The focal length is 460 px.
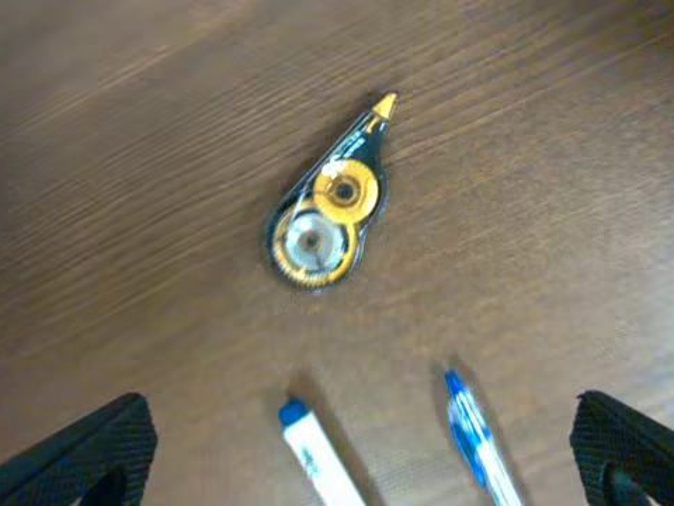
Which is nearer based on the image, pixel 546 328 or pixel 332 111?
pixel 546 328

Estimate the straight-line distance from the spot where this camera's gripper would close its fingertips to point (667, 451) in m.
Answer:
0.054

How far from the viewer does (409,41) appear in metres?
0.208

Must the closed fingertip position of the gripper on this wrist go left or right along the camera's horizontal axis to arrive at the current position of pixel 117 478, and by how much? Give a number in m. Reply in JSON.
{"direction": "left", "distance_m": 0.046}

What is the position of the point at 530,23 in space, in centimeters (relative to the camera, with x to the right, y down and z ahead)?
(8.5, -10.1, 19.5)

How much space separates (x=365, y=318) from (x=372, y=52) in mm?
125

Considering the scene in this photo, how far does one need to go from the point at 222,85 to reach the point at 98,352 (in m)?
0.156

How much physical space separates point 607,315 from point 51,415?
29.3 cm

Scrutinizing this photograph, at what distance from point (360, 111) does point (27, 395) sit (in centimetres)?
24.1

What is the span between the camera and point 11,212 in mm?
264

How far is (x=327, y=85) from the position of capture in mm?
218

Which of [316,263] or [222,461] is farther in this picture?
[222,461]

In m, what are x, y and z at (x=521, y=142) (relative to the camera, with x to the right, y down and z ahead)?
(0.082, -0.049, 0.197)

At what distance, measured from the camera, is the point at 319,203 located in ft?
0.679

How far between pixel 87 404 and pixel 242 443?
0.091 metres

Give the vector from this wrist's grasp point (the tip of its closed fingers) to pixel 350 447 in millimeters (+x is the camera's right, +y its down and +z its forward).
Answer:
(1, 61, 126)

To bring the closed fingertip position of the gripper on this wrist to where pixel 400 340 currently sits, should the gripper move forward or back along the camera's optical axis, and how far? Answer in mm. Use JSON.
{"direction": "forward", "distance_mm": 118}

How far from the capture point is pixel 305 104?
8.69 inches

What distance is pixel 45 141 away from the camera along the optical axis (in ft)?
0.843

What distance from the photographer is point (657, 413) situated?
187mm

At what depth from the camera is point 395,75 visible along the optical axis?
21.0 cm

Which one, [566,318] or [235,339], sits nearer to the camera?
[566,318]

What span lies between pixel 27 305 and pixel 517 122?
275 millimetres

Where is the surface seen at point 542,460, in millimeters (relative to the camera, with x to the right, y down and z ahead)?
(93, 94, 199)

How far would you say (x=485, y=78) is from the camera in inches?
7.88
